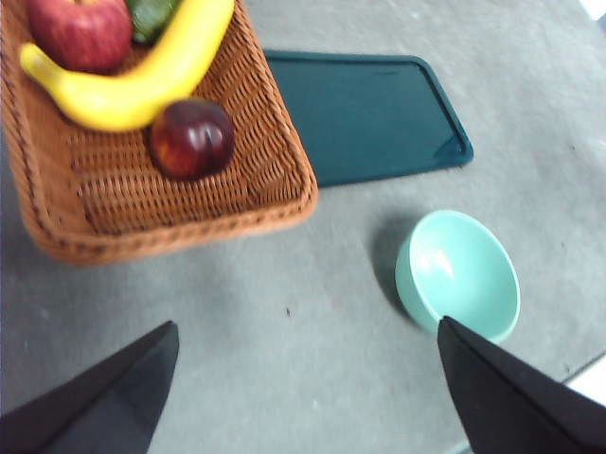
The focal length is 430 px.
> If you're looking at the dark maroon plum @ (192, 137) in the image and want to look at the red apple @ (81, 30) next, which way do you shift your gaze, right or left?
left
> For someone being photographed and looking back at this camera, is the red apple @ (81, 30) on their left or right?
right
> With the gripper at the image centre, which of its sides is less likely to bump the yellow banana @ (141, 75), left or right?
right
